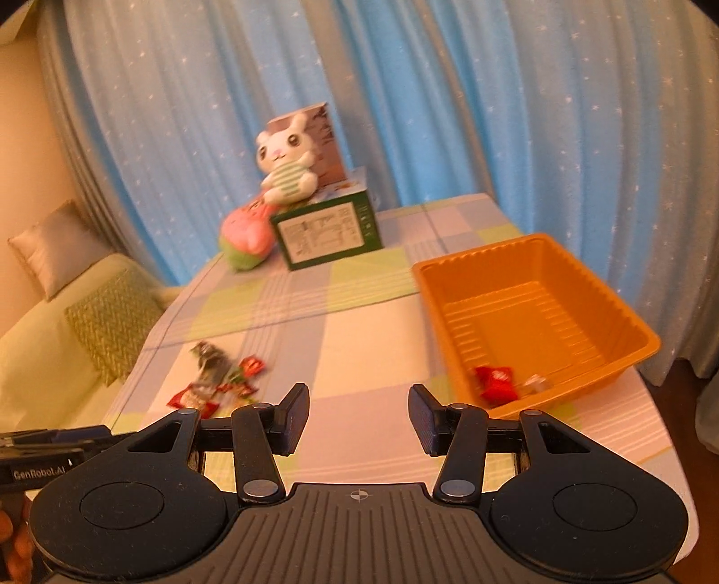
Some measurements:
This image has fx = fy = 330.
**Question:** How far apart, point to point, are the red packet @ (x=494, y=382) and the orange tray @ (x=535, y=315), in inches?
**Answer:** 6.0 in

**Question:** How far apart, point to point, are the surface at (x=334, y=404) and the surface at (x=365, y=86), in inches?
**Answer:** 29.4 in

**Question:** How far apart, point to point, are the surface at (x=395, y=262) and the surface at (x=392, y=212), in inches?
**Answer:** 10.4 in

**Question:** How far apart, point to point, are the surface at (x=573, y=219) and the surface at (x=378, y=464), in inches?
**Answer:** 32.8 in

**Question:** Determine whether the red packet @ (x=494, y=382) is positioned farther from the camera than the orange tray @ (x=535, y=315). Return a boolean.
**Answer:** false

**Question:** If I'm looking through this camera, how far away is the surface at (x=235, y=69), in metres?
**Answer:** 0.797 m

